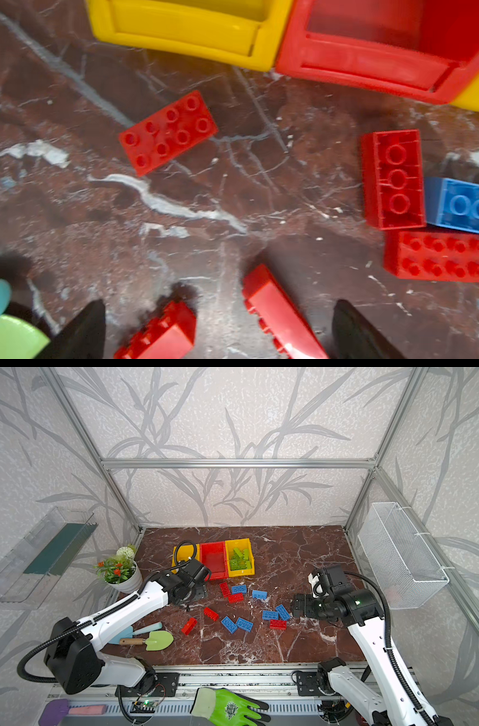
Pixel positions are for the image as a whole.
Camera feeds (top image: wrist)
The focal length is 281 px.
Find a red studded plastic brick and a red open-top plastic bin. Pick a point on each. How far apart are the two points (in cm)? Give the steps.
Red studded plastic brick: pixel (284, 319), depth ≈ 18.4 cm
Red open-top plastic bin: pixel (369, 61), depth ≈ 17.6 cm
Gap in the image plane ≈ 16.3 cm
Depth gap = 18.4 - 17.6 = 0.8 cm
Distance = sqrt(gap in the image plane^2 + depth gap^2) = sqrt(16.3^2 + 0.8^2) = 16.3 cm
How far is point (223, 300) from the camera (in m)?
0.215
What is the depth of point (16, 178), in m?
0.213
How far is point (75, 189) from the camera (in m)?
0.214
